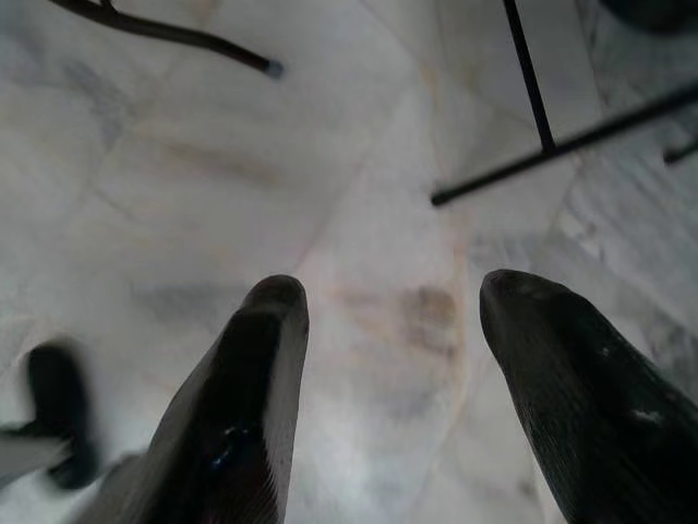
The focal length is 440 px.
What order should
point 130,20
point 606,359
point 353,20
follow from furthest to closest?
point 353,20 → point 130,20 → point 606,359

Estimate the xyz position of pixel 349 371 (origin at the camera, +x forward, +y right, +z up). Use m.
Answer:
(0.651, -0.002, -0.169)

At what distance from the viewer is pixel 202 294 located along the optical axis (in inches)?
24.83

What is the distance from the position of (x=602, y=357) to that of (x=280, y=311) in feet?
0.164

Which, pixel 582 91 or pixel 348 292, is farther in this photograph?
pixel 582 91

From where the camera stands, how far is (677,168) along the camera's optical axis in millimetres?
801

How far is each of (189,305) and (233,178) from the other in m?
0.196

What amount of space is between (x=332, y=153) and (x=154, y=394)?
434 mm

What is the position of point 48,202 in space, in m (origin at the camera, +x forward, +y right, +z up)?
(0.622, -0.432, 0.079)

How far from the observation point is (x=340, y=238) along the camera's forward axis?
2.192 feet

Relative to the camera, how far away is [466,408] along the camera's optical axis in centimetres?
67.0

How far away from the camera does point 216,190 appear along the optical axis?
650 mm

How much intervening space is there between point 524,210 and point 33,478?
2.673 ft

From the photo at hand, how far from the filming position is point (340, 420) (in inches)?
25.32

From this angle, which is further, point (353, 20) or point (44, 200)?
point (353, 20)

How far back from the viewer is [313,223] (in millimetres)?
664

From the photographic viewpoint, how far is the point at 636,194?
2.537ft

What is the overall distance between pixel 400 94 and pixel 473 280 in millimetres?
320

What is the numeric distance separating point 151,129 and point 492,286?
0.673 m

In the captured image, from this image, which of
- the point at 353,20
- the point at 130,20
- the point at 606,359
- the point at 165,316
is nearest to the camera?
the point at 606,359

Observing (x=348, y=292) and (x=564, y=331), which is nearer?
(x=564, y=331)

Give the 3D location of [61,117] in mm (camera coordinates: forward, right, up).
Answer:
(638, -424, 206)

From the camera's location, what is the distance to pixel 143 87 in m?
0.655
